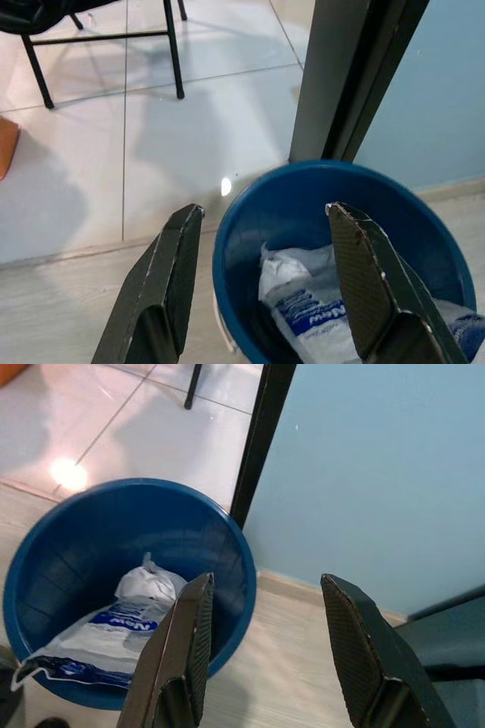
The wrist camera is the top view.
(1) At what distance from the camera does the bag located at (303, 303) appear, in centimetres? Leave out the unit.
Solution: 48.2
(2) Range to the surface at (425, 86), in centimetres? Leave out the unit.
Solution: 40.5
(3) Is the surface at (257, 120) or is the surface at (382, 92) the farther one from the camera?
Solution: surface at (257, 120)
